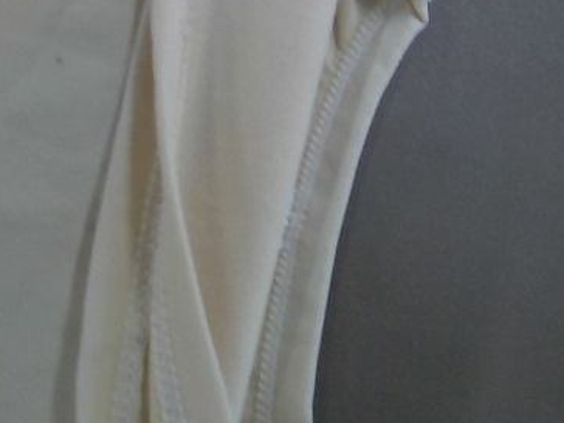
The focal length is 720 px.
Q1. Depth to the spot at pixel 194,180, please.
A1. 19.8 cm

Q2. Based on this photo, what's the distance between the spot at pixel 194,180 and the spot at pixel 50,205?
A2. 4.1 cm

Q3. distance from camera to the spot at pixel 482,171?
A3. 22.9 cm

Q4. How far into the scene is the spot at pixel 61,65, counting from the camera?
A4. 19.8 cm

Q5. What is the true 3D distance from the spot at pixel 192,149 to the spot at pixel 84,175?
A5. 3.1 cm

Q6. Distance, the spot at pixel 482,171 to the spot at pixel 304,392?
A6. 8.7 cm

